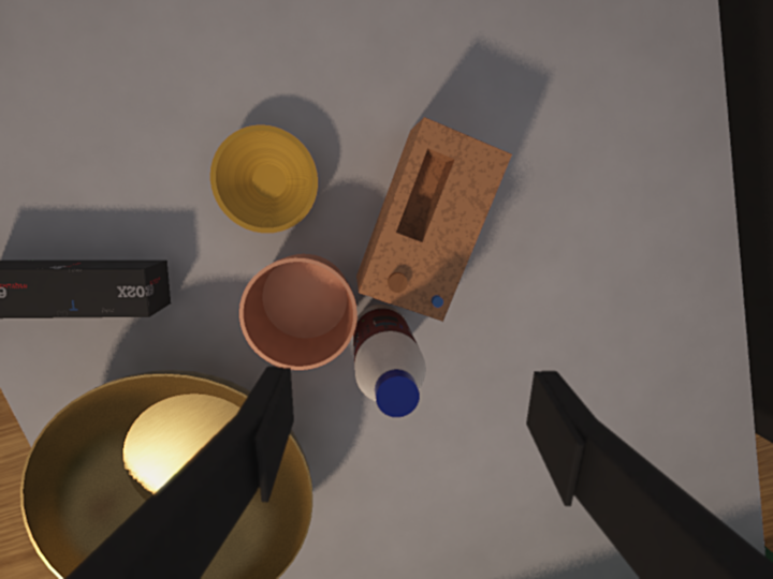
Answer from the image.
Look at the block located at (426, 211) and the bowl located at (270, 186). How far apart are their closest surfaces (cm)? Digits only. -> 5.9
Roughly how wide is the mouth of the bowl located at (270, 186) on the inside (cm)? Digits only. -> 8.0
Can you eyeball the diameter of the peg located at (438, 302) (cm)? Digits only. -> 0.9
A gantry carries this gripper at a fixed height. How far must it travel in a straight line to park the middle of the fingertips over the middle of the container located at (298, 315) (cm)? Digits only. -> 6.8
